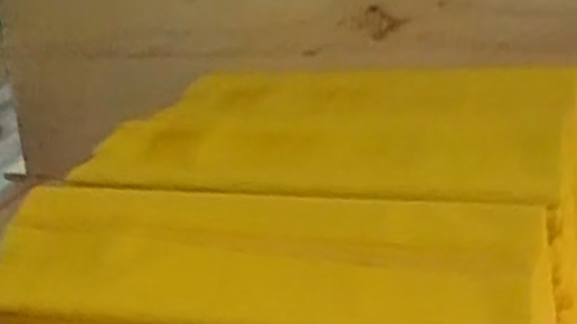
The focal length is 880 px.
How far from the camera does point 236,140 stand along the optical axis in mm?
775

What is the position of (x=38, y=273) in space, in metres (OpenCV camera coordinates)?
(-0.168, 0.075, 0.575)

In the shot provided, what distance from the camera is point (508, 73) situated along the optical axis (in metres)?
0.872

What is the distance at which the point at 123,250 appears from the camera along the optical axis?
0.585 m

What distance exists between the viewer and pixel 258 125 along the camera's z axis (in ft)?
2.597

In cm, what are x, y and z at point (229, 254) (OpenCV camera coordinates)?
(-3.9, 6.1, 57.7)

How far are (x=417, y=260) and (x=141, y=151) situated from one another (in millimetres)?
261

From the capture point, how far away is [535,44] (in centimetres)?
90.9

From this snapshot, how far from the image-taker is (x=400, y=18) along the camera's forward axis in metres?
0.899

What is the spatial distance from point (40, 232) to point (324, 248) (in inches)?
7.92

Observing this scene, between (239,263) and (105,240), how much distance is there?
0.097 metres

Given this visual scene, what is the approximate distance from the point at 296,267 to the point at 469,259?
0.351 feet

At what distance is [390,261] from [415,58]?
0.420 meters

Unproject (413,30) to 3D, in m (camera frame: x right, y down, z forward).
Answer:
(0.122, -0.130, 0.911)

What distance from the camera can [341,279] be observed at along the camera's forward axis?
568mm

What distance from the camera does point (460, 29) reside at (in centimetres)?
90.2

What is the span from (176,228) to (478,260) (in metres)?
0.198

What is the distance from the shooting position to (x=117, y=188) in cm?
65.7
